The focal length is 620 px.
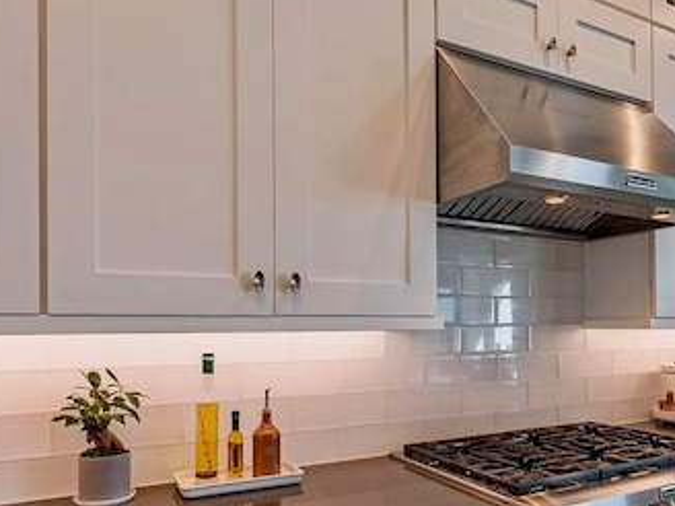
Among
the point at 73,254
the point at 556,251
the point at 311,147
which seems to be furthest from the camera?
the point at 556,251

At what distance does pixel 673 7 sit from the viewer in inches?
83.4

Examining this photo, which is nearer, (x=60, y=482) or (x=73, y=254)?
(x=73, y=254)

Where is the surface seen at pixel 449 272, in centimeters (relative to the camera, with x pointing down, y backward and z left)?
(7, -200, -37)

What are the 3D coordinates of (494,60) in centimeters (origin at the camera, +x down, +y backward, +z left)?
(-53, -176, -45)

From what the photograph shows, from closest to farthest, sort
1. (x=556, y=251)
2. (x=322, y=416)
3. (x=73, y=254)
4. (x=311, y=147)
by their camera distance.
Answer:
(x=73, y=254)
(x=311, y=147)
(x=322, y=416)
(x=556, y=251)

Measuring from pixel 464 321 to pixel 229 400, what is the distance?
0.80m

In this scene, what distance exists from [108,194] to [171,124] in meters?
0.20

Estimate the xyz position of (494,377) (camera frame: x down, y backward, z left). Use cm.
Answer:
(43, -206, -55)

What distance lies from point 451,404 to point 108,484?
105cm

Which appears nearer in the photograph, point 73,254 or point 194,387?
point 73,254

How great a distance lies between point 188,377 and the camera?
1.65 m

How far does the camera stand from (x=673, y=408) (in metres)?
2.27

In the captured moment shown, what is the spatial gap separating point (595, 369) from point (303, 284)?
1409 mm

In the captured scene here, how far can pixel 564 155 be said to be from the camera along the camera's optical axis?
1497 millimetres

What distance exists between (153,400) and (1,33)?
2.80 ft

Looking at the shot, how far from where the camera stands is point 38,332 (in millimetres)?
1227

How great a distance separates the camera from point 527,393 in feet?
6.92

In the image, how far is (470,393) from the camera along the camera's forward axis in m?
2.01

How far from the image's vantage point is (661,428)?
2.17m

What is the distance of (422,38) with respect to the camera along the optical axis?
166cm

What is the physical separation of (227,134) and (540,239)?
1246 millimetres

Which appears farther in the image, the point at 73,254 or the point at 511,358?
the point at 511,358
